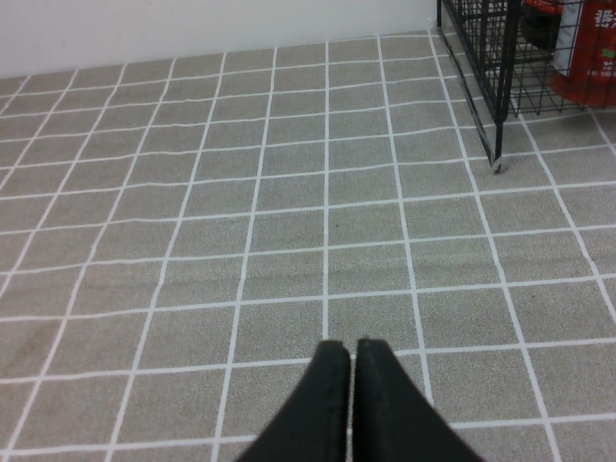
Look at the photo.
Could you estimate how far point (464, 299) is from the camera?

approximately 305 millimetres

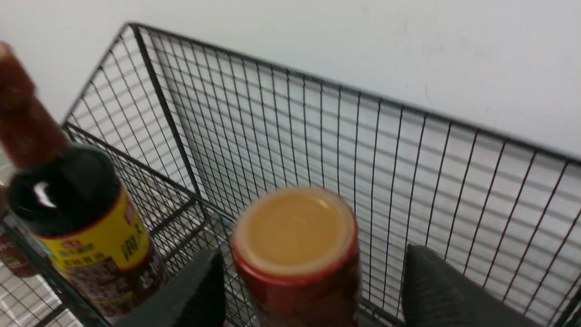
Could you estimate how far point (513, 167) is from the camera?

approximately 208 millimetres

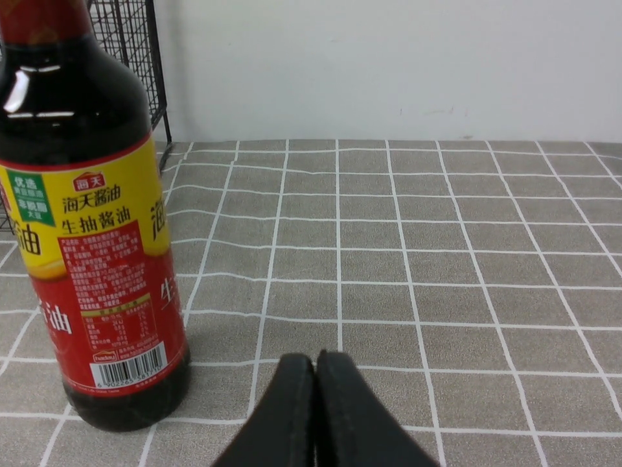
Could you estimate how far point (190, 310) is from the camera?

approximately 377 millimetres

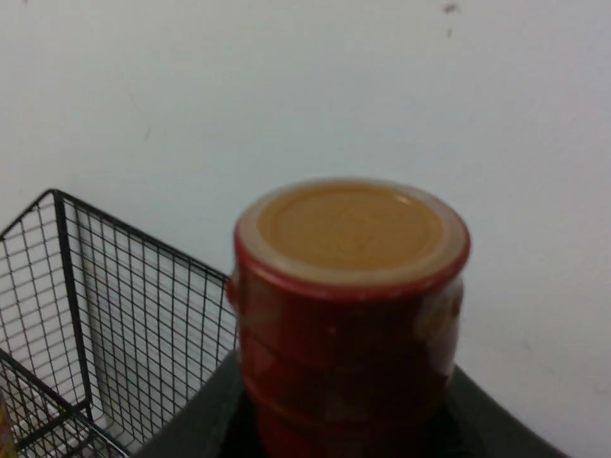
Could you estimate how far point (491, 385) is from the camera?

approximately 244 millimetres

